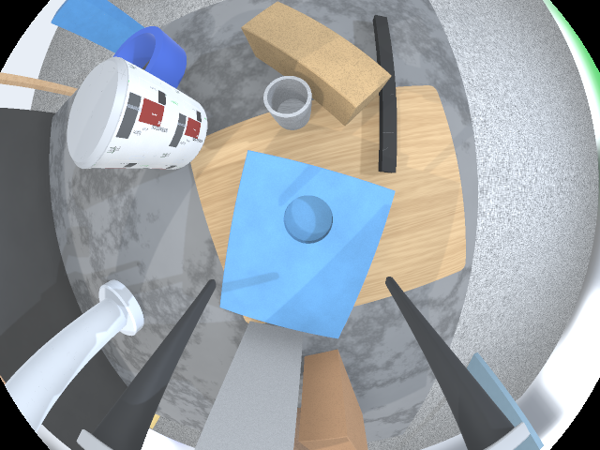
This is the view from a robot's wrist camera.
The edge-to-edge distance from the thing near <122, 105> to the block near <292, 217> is 0.056 m.
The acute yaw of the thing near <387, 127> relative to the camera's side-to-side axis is 87 deg.
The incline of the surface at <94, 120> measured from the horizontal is 0 deg.
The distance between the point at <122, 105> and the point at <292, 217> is 0.134 m.
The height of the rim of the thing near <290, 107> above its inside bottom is 0.037 m.
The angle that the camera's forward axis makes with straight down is 12 deg.
